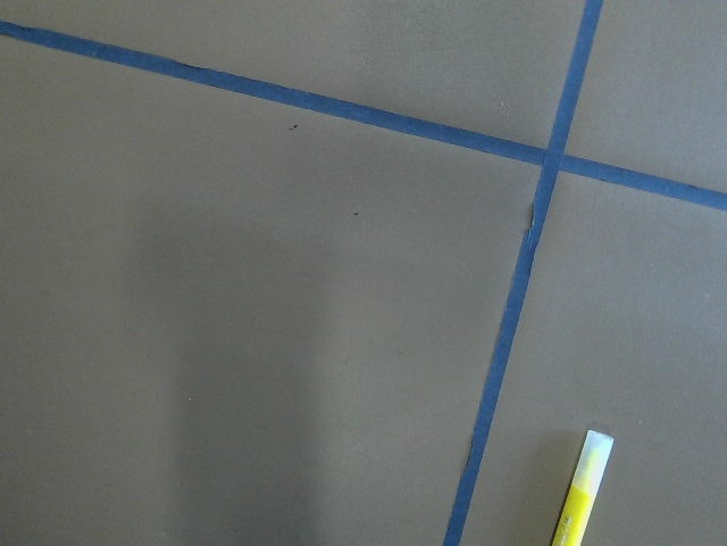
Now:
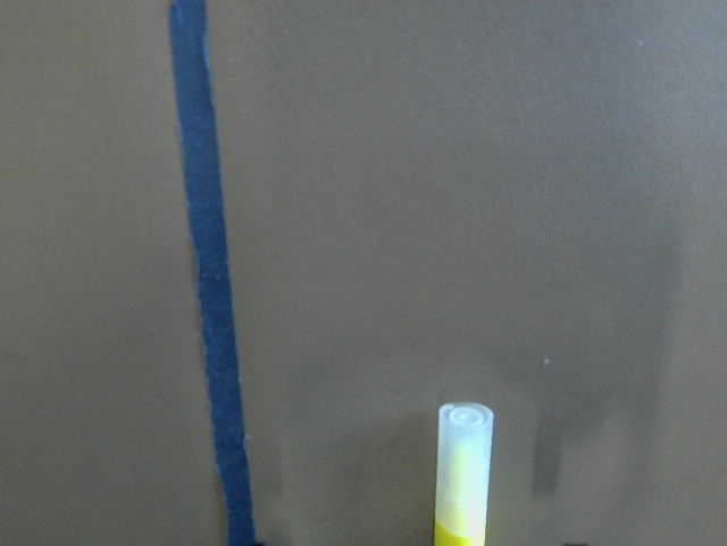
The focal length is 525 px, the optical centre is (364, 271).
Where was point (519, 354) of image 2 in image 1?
[629, 414]
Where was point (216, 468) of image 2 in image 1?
[472, 433]
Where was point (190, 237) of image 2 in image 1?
[501, 322]
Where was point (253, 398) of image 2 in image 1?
[502, 403]
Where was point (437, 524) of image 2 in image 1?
[572, 485]
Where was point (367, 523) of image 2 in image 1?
[535, 482]
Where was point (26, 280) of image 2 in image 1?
[422, 321]
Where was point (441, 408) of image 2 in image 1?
[588, 430]
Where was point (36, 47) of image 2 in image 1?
[468, 230]
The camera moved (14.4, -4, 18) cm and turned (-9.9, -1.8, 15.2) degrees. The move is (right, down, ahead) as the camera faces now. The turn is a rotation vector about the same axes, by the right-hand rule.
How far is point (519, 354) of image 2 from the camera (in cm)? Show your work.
Same point in image 1: (629, 414)
Lens distortion: small
With the camera's turn undone = (629, 414) rotated by (9.9, 1.8, -15.2) degrees = (661, 247)
Shift in x = 661 - 519 = 142 px
Pixels from centre = 661 - 364 = 297 px
Depth = (focal length * move right - pixels from centre * move ahead) / shift = (525 * 14.4 - 297 * 18) / 142 = (7560 - 5346) / 142 = 2214 / 142 = 15.6 cm
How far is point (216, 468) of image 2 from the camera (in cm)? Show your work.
Same point in image 1: (472, 433)
Lens distortion: small
With the camera's turn undone = (472, 433) rotated by (9.9, 1.8, -15.2) degrees = (511, 305)
Shift in x = 511 - 216 = 295 px
Pixels from centre = 511 - 364 = 147 px
Depth = (focal length * move right - pixels from centre * move ahead) / shift = (525 * 14.4 - 147 * 18) / 295 = (7560 - 2646) / 295 = 4914 / 295 = 16.7 cm
